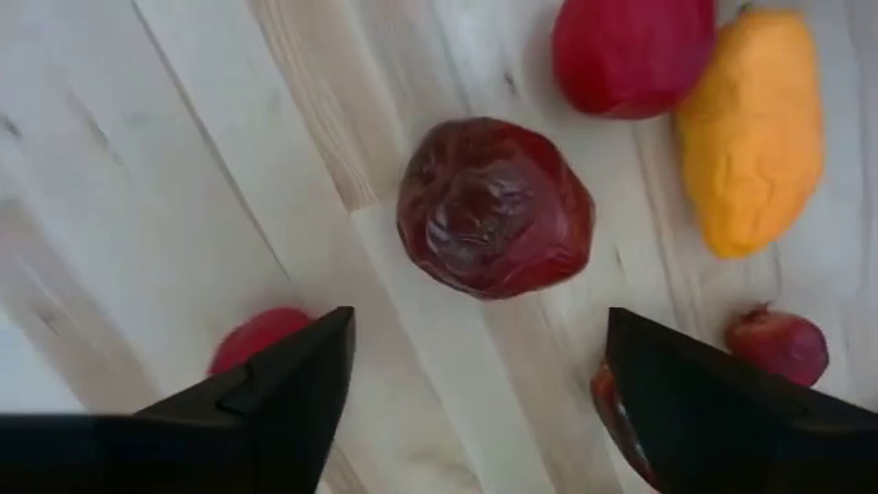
Q: which direction should the robot hand go, and how much, to face the round dark red fruit at pixel (495,207) straight on
A rough figure will do.
A: 1cm to the right and 1cm up
